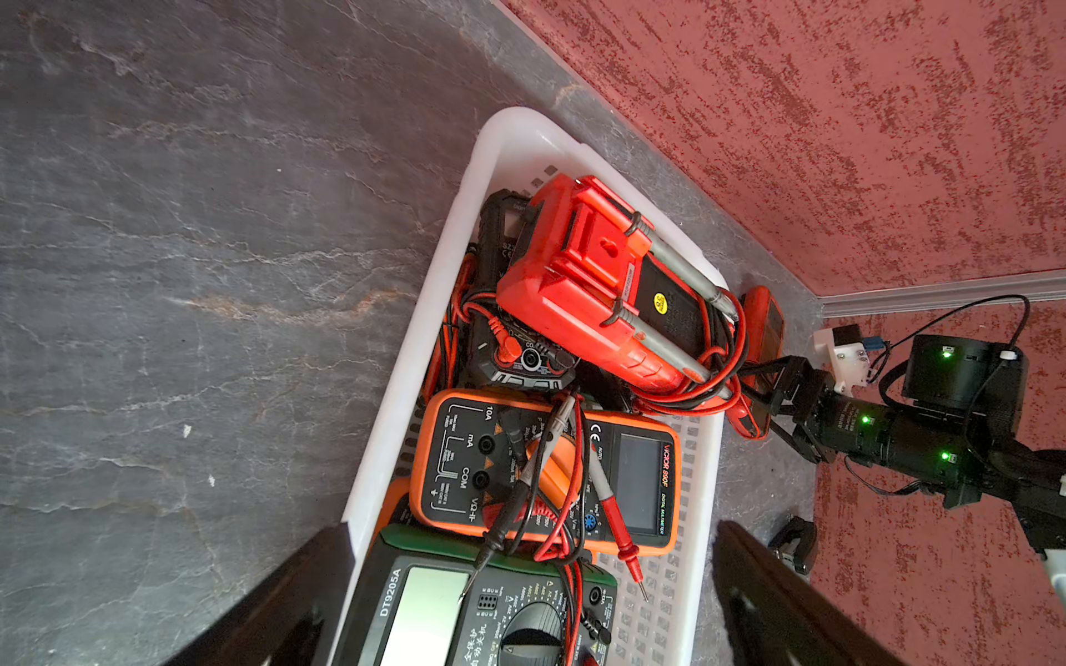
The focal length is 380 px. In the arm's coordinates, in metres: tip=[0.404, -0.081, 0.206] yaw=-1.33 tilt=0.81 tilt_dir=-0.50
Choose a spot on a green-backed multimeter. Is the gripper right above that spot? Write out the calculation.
Green-backed multimeter: pixel (408, 622)
Going straight down, the gripper lands at: (362, 435)
Offset right in the picture ≈ 0.009 m
Offset up in the picture ≈ -0.077 m
Picture right, in the arm's axes = (cos(yaw), sin(yaw)) = (cos(-1.33), sin(-1.33)) = (0.238, -0.971)
Picture up, in the arm's axes = (-sin(yaw), cos(yaw)) = (0.971, 0.238)
Move = offset right × picture right + offset up × picture up = 0.009 × (0.238, -0.971) + (-0.077) × (0.971, 0.238) = (-0.073, -0.027) m
Target = tip + move = (0.404, -0.081) + (-0.073, -0.027) = (0.331, -0.108) m
Length of the move = √((-0.073)² + (-0.027)²) = 0.078 m
Lined up (within 0.02 m)? 0.078 ≥ 0.02, so no
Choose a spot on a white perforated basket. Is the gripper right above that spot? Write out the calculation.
White perforated basket: pixel (523, 149)
Going straight down, the gripper lands at: (362, 435)
Offset right in the picture ≈ 0.063 m
Offset up in the picture ≈ 0.163 m
Picture right, in the arm's axes = (cos(yaw), sin(yaw)) = (cos(-1.33), sin(-1.33)) = (0.238, -0.971)
Picture up, in the arm's axes = (-sin(yaw), cos(yaw)) = (0.971, 0.238)
Move = offset right × picture right + offset up × picture up = 0.063 × (0.238, -0.971) + 0.163 × (0.971, 0.238) = (0.173, -0.022) m
Target = tip + move = (0.404, -0.081) + (0.173, -0.022) = (0.577, -0.103) m
Length of the move = √(0.173² + (-0.022)²) = 0.174 m
Lined up (within 0.02 m)? 0.174 ≥ 0.02, so no
